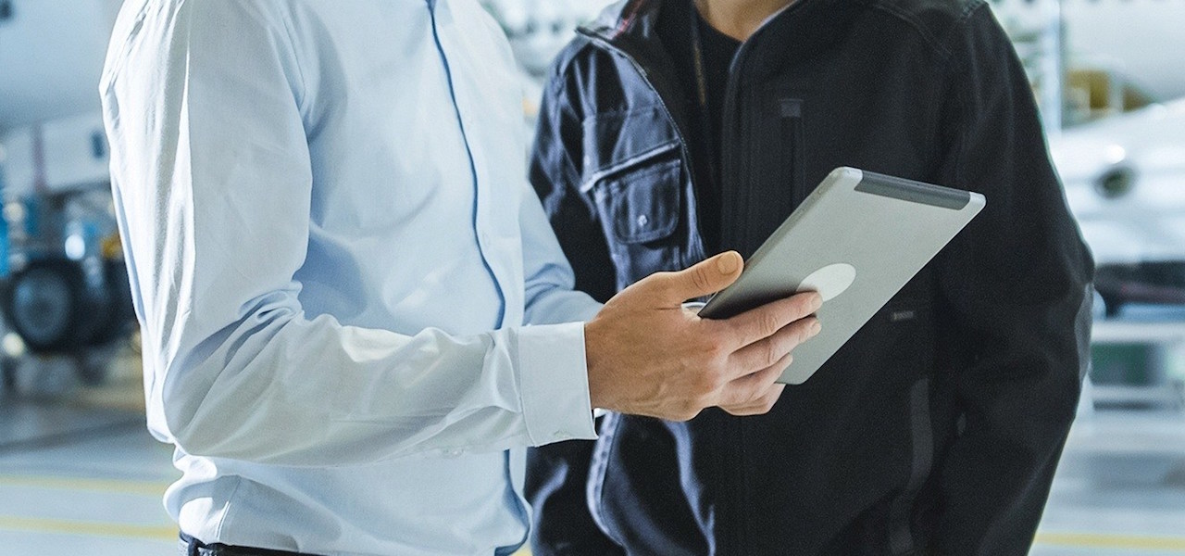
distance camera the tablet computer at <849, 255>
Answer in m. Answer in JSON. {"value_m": 1.16}
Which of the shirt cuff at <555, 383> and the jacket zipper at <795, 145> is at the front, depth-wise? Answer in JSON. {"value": "shirt cuff"}
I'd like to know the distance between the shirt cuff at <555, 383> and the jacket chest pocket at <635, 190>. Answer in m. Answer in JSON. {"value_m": 0.41}
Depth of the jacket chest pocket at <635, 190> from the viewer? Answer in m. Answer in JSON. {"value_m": 1.51}
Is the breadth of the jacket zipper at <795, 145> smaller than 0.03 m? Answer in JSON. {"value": true}
